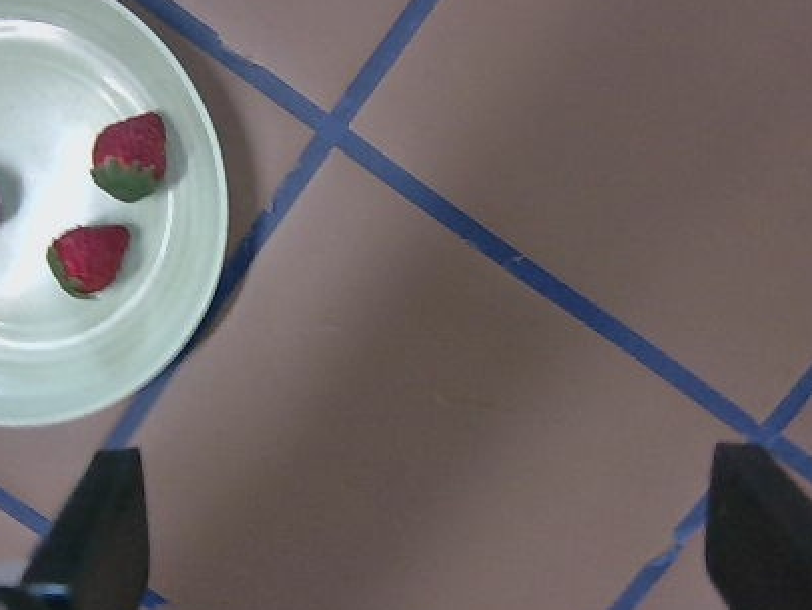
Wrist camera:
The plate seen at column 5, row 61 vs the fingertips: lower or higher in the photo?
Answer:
Higher.
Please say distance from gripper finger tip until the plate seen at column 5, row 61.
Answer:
Around 325mm.
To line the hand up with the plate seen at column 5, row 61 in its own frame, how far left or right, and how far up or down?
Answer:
Left 172mm, up 66mm.
